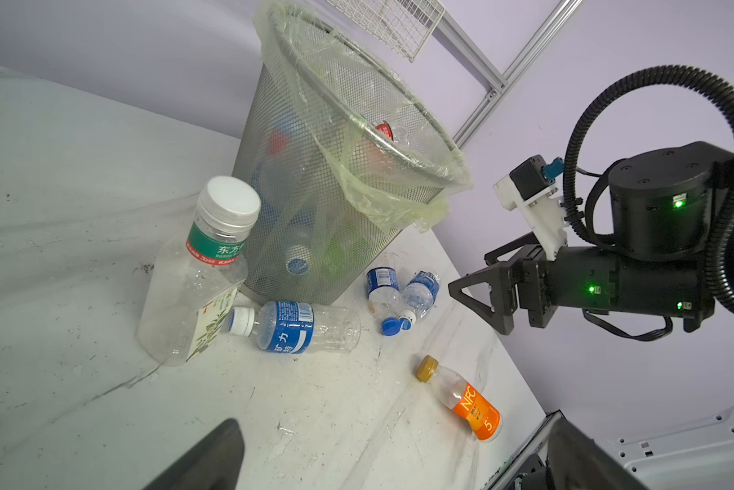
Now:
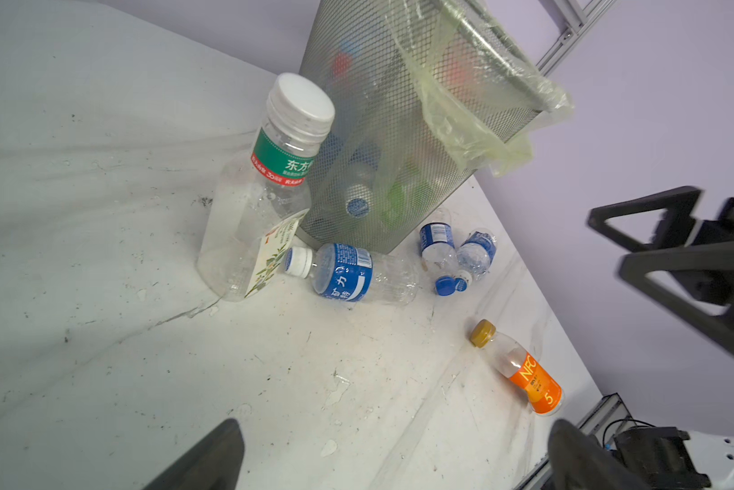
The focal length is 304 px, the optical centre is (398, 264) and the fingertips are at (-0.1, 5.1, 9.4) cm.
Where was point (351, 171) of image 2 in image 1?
[292, 233]
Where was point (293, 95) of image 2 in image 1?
[220, 197]
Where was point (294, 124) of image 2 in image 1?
[222, 220]
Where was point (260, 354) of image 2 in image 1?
[202, 416]
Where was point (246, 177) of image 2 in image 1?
[181, 261]
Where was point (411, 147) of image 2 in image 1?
[341, 214]
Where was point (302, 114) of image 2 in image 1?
[228, 212]
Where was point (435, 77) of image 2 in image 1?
[350, 166]
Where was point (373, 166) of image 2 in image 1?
[312, 228]
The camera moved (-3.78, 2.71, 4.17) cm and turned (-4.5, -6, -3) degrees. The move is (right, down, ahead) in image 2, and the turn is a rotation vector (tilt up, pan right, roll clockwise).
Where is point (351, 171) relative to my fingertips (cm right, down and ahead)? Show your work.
Match in image 1: (292, 233)
Lens distortion: small, but non-square pixels can throw off triangulation
Depth by eye ~ 31.7 cm
Right of the camera ~ -4.9 cm
Down from the camera ~ -9.1 cm
Offset = (right, down, depth) - fingertips = (-4.9, -9.1, 31.7) - (-0.1, 5.1, 9.4) = (-4.8, -14.2, 22.3) cm
Between the fingers? no
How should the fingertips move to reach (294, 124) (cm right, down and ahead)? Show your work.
Match in image 1: (222, 220)
Lens distortion: small, but non-square pixels can throw off triangulation
Depth by eye ~ 18.9 cm
Right of the camera ~ -6.4 cm
Down from the camera ~ -8.1 cm
Offset = (right, down, depth) - fingertips = (-6.4, -8.1, 18.9) - (-0.1, 5.1, 9.4) = (-6.3, -13.2, 9.5) cm
Between the fingers? no
